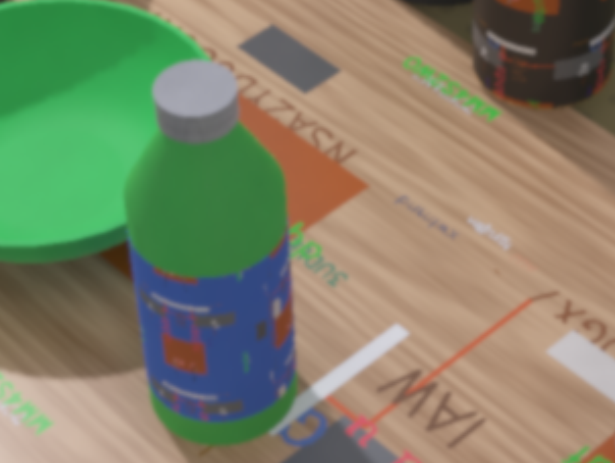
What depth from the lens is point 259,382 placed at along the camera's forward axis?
82.2 cm

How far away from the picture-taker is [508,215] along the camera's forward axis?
927 mm

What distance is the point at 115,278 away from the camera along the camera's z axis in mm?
909

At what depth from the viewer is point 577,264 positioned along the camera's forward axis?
905 millimetres

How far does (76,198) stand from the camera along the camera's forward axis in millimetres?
938

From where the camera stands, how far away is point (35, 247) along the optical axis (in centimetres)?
86.6
